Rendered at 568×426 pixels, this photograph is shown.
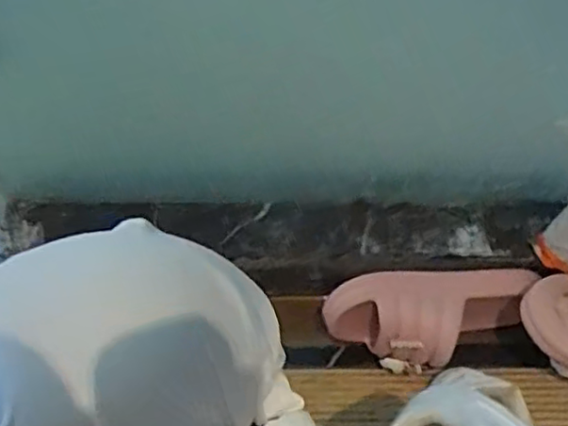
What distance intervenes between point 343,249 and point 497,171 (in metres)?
0.200

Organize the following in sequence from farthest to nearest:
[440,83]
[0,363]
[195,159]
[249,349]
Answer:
1. [195,159]
2. [440,83]
3. [249,349]
4. [0,363]

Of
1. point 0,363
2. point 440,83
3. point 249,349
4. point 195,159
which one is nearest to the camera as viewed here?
point 0,363

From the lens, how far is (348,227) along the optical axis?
28.65 inches

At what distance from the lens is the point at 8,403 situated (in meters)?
0.275

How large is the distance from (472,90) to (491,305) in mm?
268

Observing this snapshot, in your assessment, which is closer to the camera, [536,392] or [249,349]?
[249,349]

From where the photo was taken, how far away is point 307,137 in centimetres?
67.4

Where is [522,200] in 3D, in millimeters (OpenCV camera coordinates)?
(282, -15, 768)

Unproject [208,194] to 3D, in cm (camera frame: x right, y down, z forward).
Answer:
(-8.6, -2.1, 75.3)

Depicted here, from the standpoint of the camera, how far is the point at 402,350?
2.361 ft

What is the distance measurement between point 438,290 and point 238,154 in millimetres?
263

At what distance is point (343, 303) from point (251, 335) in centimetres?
40.2

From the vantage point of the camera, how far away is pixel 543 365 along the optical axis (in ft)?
2.576

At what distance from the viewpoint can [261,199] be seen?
76.3cm

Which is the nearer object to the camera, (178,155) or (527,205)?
(178,155)

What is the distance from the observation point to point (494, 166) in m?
0.737

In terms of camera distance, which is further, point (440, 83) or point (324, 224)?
point (324, 224)

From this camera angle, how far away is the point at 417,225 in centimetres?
75.9

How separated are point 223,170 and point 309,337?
22.7 centimetres

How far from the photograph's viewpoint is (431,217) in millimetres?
768

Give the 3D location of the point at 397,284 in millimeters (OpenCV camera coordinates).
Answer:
(123, 77, 707)

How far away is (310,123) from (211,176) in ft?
0.448
